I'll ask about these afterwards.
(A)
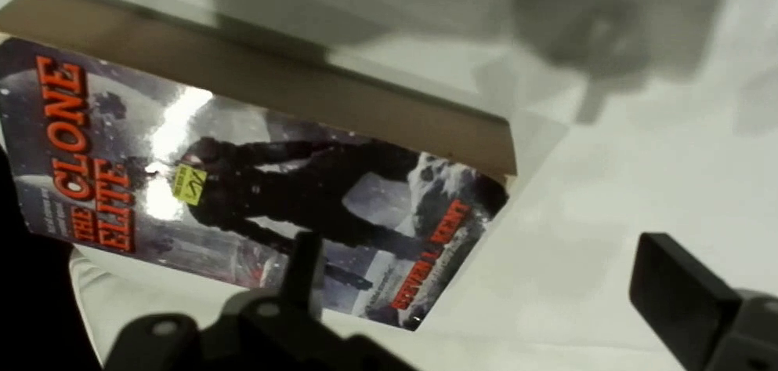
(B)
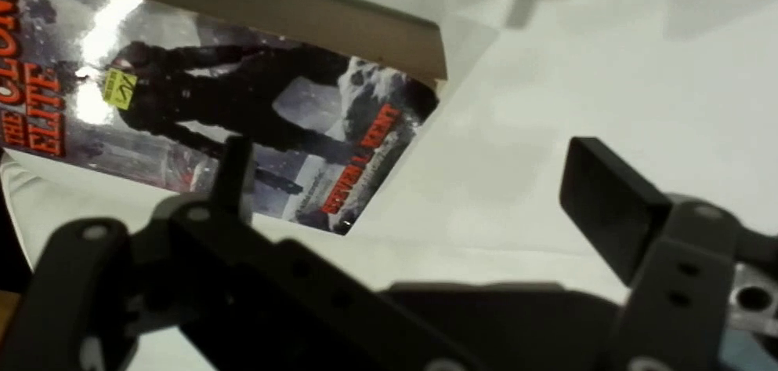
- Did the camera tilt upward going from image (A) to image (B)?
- no
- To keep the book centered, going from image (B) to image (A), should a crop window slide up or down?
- down
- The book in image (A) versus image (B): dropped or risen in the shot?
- dropped
